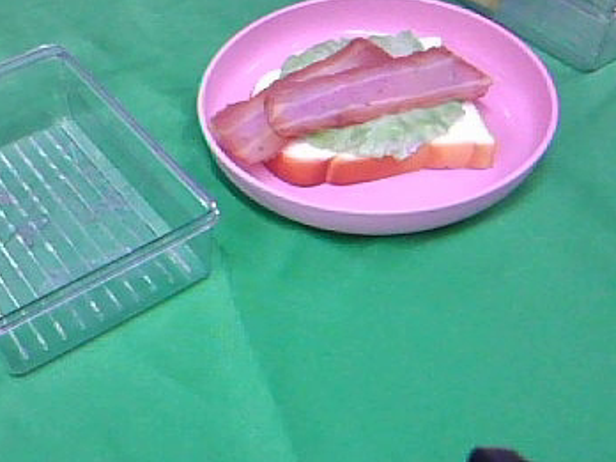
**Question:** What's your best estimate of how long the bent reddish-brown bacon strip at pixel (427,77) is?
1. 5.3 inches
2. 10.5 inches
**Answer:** 1

